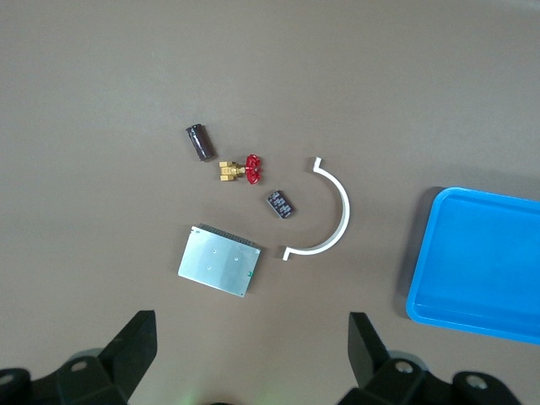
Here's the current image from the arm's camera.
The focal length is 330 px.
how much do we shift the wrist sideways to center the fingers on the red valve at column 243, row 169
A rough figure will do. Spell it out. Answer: Four centimetres left.
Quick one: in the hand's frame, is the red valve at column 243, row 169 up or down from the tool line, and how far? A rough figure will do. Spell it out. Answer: Nine centimetres up.
